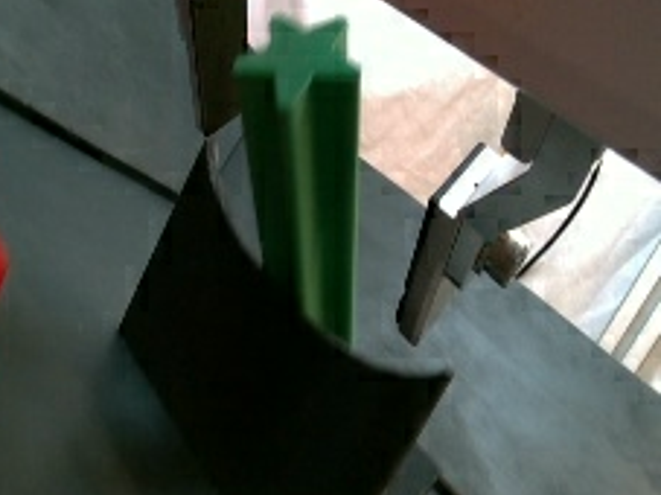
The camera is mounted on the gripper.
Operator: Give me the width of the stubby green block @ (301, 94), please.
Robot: Close to 3.2 centimetres.
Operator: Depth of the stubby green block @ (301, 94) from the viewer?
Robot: Looks like 11.5 centimetres.
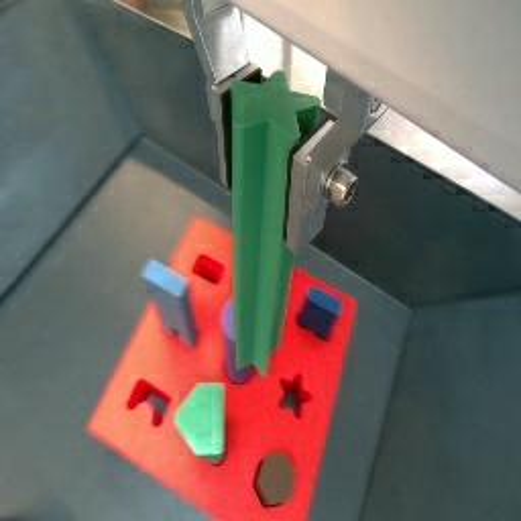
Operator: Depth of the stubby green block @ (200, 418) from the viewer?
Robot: Looks like 24.1 centimetres.
